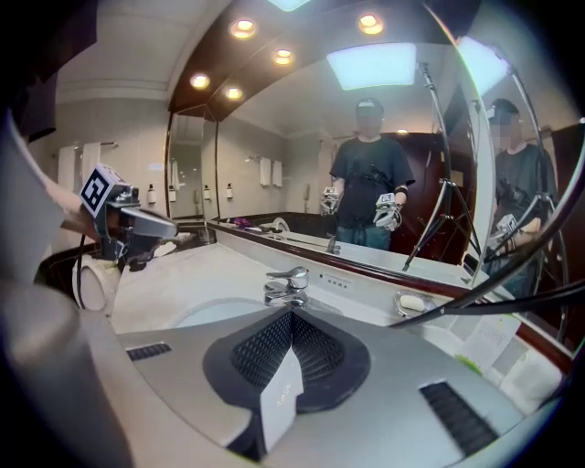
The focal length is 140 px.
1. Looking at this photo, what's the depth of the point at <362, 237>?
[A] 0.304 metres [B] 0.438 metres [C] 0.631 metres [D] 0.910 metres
D
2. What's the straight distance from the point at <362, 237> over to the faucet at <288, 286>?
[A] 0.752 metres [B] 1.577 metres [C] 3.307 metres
A
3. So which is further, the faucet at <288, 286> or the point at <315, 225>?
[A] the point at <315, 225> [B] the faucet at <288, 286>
A
